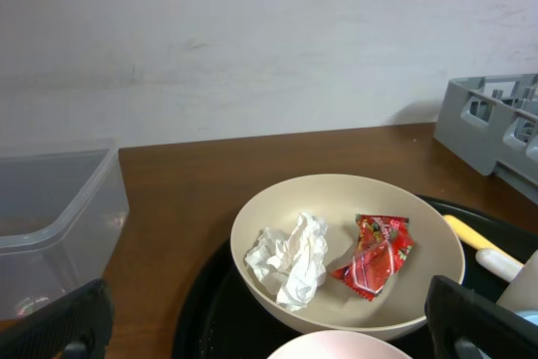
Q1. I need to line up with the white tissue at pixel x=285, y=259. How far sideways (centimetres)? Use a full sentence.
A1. The TCP must translate sideways to align with the white tissue at pixel x=285, y=259, by 1.2 cm right.

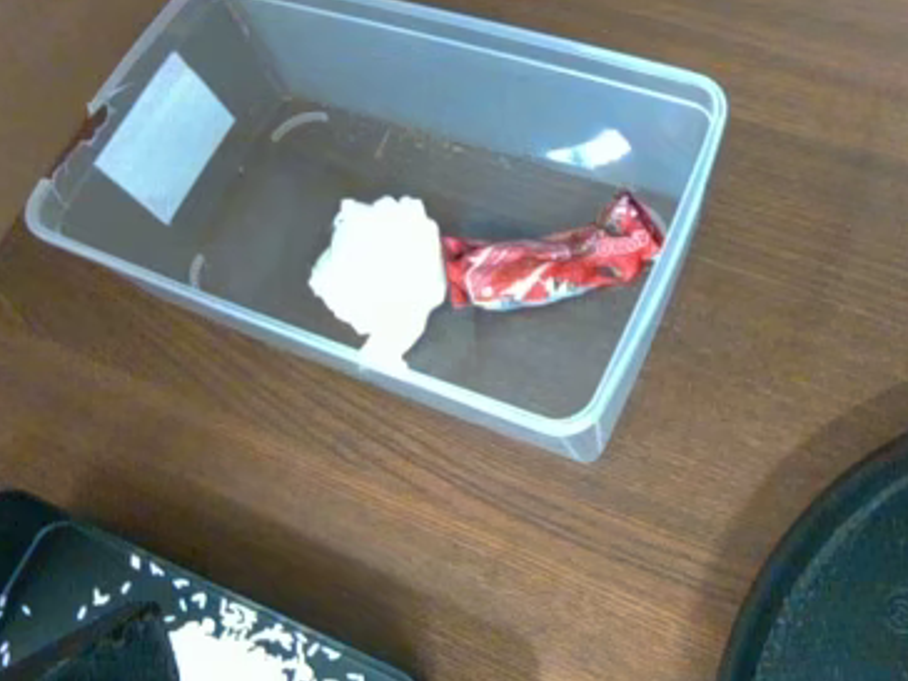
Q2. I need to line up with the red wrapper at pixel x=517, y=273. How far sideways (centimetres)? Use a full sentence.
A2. The TCP must translate sideways to align with the red wrapper at pixel x=517, y=273, by 3.0 cm left.

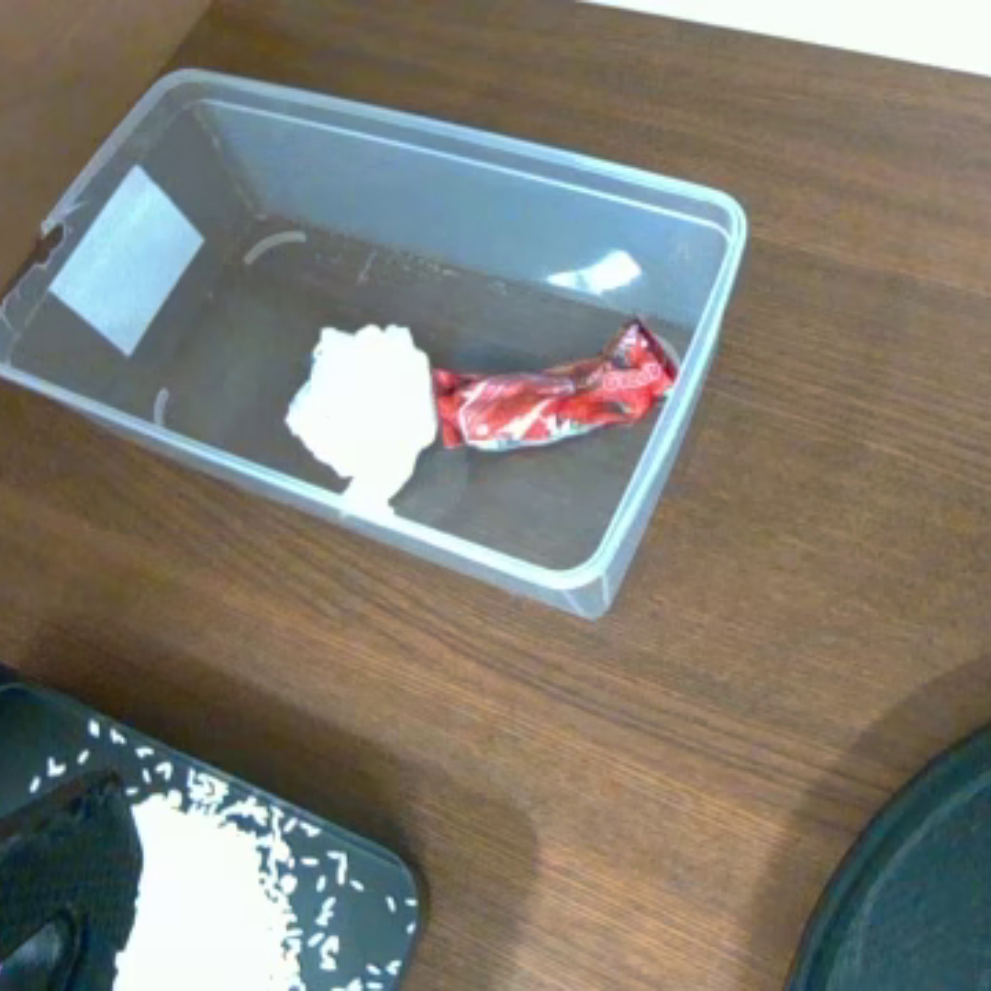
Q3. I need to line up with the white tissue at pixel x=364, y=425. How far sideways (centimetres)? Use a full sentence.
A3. The TCP must translate sideways to align with the white tissue at pixel x=364, y=425, by 10.6 cm left.

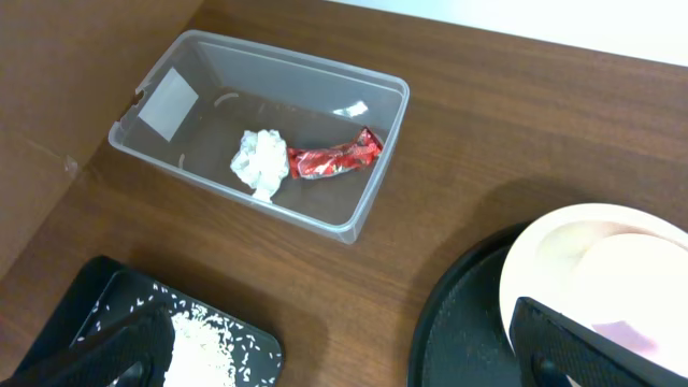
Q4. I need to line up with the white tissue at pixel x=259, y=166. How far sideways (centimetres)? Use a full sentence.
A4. The TCP must translate sideways to align with the white tissue at pixel x=259, y=166, by 10.6 cm left.

